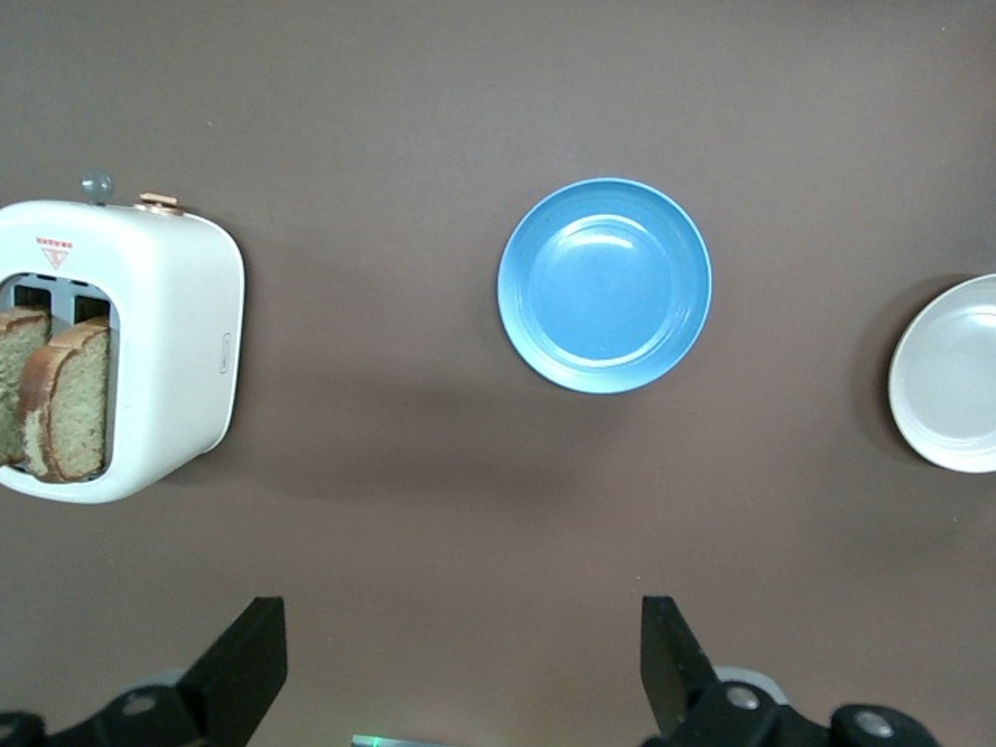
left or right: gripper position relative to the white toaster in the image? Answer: Right.
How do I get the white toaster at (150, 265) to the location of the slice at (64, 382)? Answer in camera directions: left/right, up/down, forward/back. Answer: Left: 34 mm / down: 84 mm / back: 38 mm.
